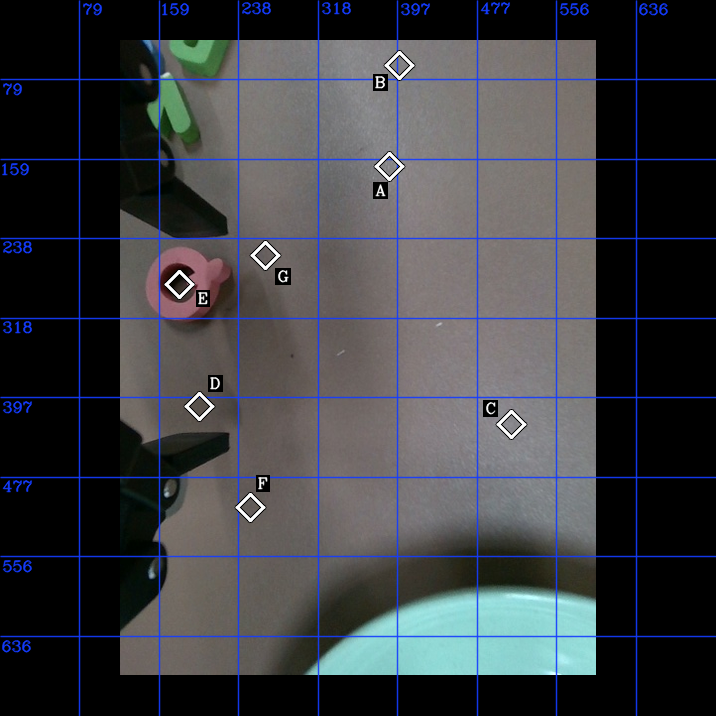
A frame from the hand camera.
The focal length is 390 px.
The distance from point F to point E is 105 mm.
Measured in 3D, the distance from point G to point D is 74 mm.
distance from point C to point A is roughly 118 mm
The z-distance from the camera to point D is 172 mm.
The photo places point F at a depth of 166 mm.
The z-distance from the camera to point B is 164 mm.
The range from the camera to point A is 162 mm.
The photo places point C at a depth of 149 mm.
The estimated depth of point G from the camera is 171 mm.
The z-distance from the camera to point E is 177 mm.
